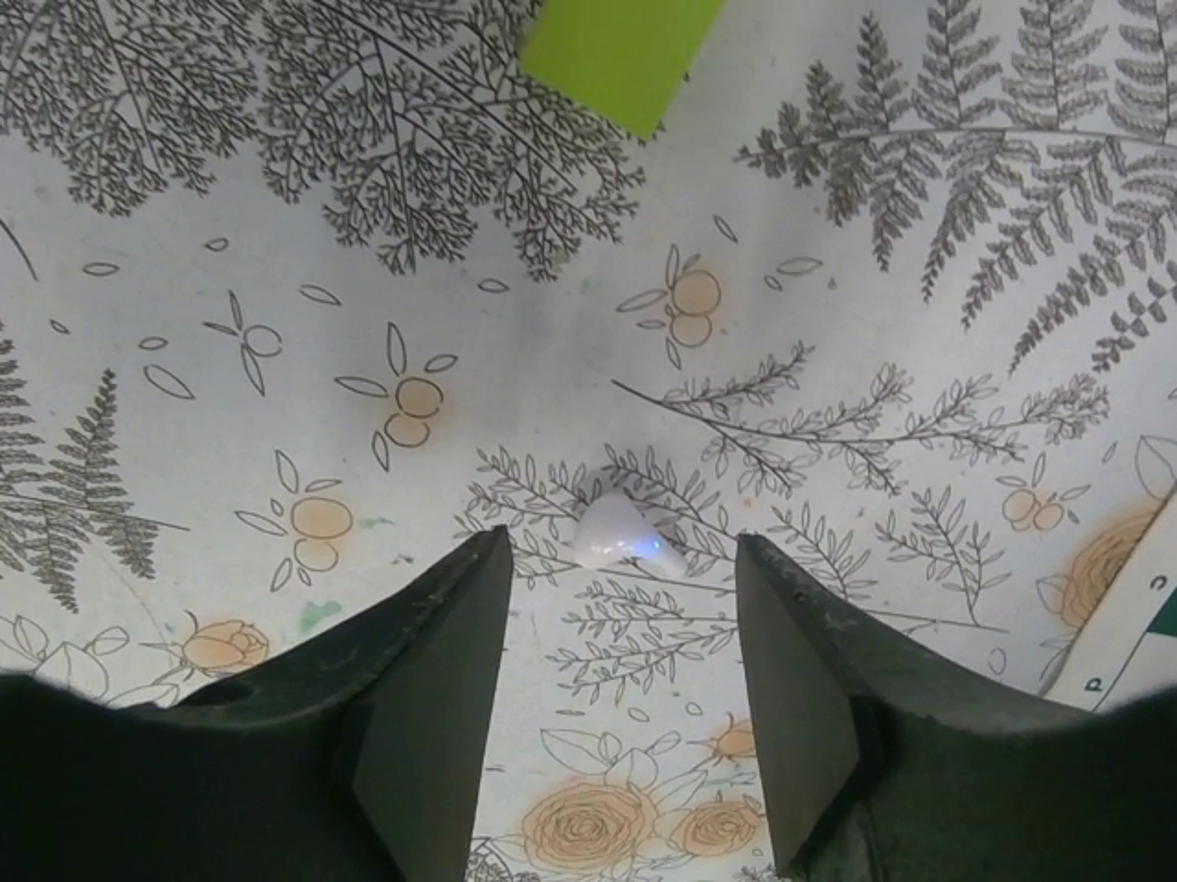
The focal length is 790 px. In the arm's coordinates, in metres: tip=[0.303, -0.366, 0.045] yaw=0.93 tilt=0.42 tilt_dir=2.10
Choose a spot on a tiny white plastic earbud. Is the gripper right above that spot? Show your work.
Tiny white plastic earbud: at (613, 537)
Going straight down, the gripper lands at: (595, 465)
Offset right in the image ~ 0.004 m
Offset up in the image ~ -0.017 m
Image right, in the arm's axes = (cos(yaw), sin(yaw)) = (cos(0.93), sin(0.93)) = (0.598, 0.802)
Image up, in the arm's axes = (-sin(yaw), cos(yaw)) = (-0.802, 0.598)
Move = offset right * image right + offset up * image up = 0.004 * (0.598, 0.802) + (-0.017) * (-0.802, 0.598) = (0.016, -0.007) m
New position = tip + move = (0.303, -0.366) + (0.016, -0.007) = (0.319, -0.373) m
Distance to move = sqrt(0.016**2 + (-0.007)**2) = 0.017 m
Lined up (within 0.02 m)? 0.017 < 0.02, so yes
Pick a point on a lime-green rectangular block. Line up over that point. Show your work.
Lime-green rectangular block: at (613, 46)
Going straight down, the gripper lands at: (595, 465)
Offset right in the image ~ 0.003 m
Offset up in the image ~ 0.085 m
Image right, in the arm's axes = (cos(yaw), sin(yaw)) = (cos(0.93), sin(0.93)) = (0.598, 0.802)
Image up, in the arm's axes = (-sin(yaw), cos(yaw)) = (-0.802, 0.598)
Move = offset right * image right + offset up * image up = 0.003 * (0.598, 0.802) + 0.085 * (-0.802, 0.598) = (-0.066, 0.053) m
New position = tip + move = (0.303, -0.366) + (-0.066, 0.053) = (0.237, -0.313) m
Distance to move = sqrt((-0.066)**2 + 0.053**2) = 0.085 m
Lined up to begin with (within 0.02 m)? 0.085 >= 0.02, so no
